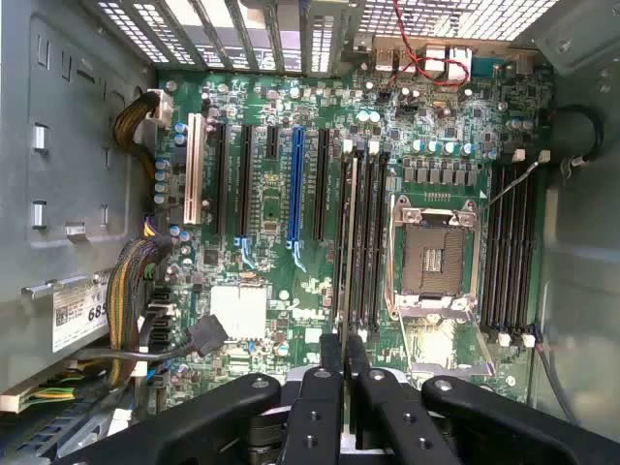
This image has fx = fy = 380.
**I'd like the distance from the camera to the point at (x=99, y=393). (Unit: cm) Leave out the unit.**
24.7

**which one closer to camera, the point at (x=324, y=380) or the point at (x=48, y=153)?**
point at (x=324, y=380)

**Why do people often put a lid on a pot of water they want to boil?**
The lid keeps heat in, so the water boils sooner.

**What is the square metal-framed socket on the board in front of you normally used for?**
Holding a computer's processor

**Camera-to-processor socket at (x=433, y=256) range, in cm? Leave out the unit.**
31.4

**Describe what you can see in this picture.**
A black gripper reaches into an open metal computer case, over a circuit board with long slots, an empty processor socket and bundles of cables.

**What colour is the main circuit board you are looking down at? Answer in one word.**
Green

